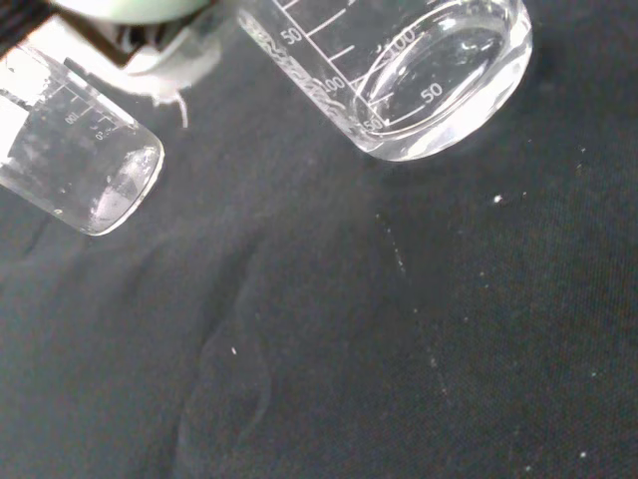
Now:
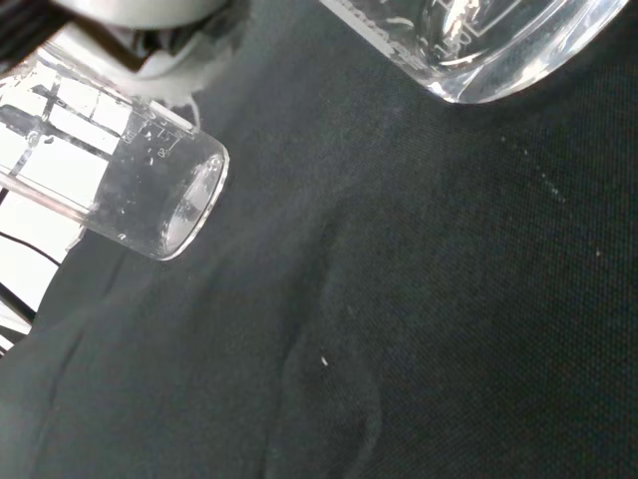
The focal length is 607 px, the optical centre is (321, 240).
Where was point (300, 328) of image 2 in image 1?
[217, 323]
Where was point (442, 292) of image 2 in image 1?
[323, 316]
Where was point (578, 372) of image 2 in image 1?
[392, 383]
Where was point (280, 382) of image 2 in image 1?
[197, 362]
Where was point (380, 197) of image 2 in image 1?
[290, 232]
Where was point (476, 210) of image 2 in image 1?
[353, 262]
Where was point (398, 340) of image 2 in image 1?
[289, 345]
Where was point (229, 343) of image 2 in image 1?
[155, 324]
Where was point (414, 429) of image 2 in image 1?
[291, 406]
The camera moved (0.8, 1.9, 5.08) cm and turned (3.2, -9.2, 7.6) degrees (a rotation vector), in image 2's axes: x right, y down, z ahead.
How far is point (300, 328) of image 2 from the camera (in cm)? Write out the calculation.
Match in image 1: (217, 323)
Lens distortion: small
Corrected for the turn = (217, 323) rotated by (-3.2, 9.2, -7.6) degrees = (329, 363)
Shift in y = 363 - 328 = 35 px
Pixels from centre = 363 - 240 = 123 px
Depth = (focal length * move down - pixels from centre * move ahead) / shift = (607 * 1.9 - 123 * 5.08) / 35 = (1153.3 - 624.84) / 35 = 528.46 / 35 = 15.1 cm
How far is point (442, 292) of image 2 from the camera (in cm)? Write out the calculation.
Match in image 1: (323, 316)
Lens distortion: small
Corrected for the turn = (323, 316) rotated by (-3.2, 9.2, -7.6) degrees = (434, 345)
Shift in y = 345 - 292 = 53 px
Pixels from centre = 345 - 240 = 105 px
Depth = (focal length * move down - pixels from centre * move ahead) / shift = (607 * 1.9 - 105 * 5.08) / 53 = (1153.3 - 533.4) / 53 = 619.9 / 53 = 11.7 cm
